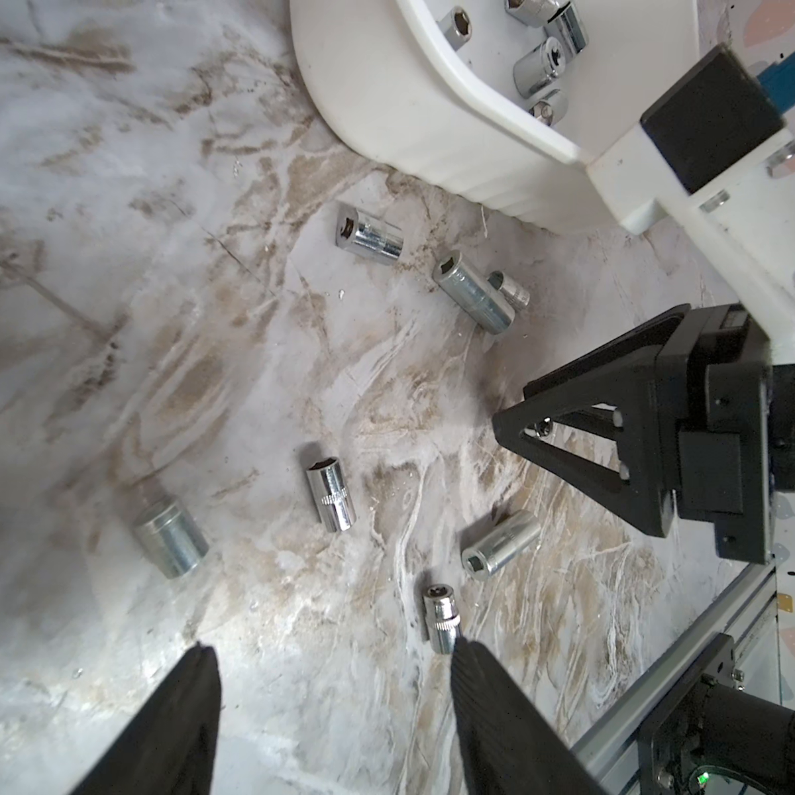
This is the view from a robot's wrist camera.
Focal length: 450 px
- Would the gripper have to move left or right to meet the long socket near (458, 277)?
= right
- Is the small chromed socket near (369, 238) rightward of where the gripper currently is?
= yep
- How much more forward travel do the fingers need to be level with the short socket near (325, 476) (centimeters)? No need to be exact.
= 8
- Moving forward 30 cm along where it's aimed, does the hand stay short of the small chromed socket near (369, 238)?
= nope
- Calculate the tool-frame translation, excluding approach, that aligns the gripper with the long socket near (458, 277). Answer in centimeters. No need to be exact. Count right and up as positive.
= [6, 5]
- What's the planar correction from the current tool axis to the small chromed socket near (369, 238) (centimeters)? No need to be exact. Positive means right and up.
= [1, 7]
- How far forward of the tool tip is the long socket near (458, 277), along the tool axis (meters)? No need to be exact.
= 0.15
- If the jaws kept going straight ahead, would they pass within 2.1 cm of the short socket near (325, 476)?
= yep
